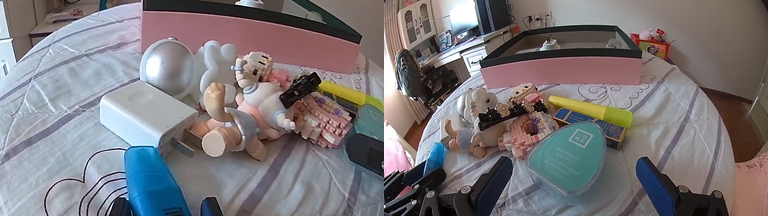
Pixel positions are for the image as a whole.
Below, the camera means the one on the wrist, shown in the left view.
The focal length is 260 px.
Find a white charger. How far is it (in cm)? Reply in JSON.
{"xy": [146, 114], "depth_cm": 14.8}
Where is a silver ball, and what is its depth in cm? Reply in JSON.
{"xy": [167, 65], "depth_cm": 17.5}
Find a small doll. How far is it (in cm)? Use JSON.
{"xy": [228, 131], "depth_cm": 13.8}
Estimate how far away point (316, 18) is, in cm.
33.6
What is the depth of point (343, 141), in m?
0.18
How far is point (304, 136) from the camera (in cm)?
16.1
